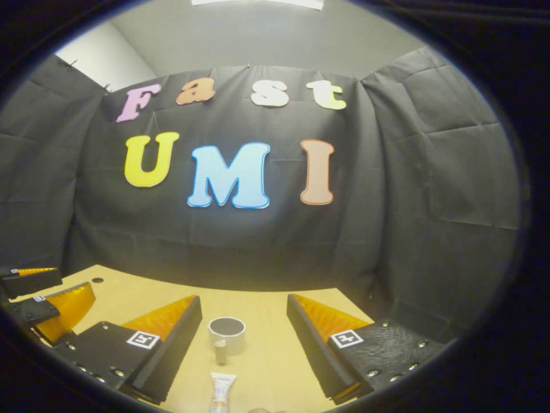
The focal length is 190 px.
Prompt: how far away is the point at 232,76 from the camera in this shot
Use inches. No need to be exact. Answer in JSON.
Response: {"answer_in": 31}

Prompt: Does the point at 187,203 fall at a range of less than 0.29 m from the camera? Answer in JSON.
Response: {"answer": false}

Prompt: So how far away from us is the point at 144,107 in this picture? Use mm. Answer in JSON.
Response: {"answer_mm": 723}

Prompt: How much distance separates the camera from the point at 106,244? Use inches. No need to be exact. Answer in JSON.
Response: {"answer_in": 25}

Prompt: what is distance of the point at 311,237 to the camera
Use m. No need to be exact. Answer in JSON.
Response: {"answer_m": 0.75}

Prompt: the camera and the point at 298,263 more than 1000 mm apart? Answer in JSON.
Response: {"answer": false}

